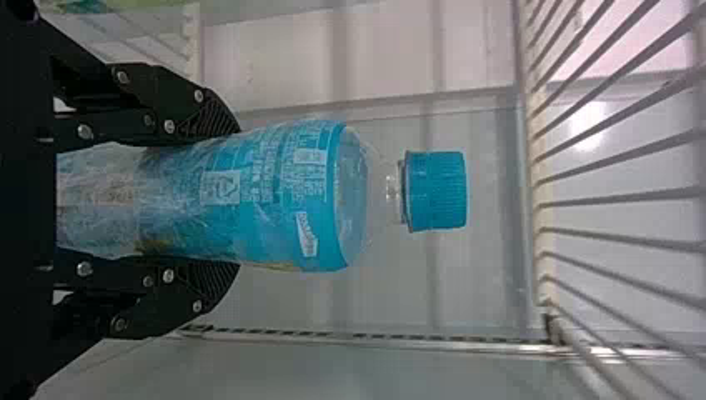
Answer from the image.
Of the two, point (357,150) and point (545,310), which one is farther back? Answer: Point (545,310) is farther.
Of the two, point (225,244) and point (24,259), which one is farther back? Answer: Point (225,244) is farther.
Of the two, point (55,345) and point (228,239), which one is farther back? Answer: Point (228,239) is farther.
Point (24,47) — depth? Report lengths in mm. Answer: It's roughly 81 millimetres from the lens.
Estimate, in the real 3D scene, the distance from point (24,259) to point (545,310). Report lengths in mm. Answer: My estimate is 276 millimetres.
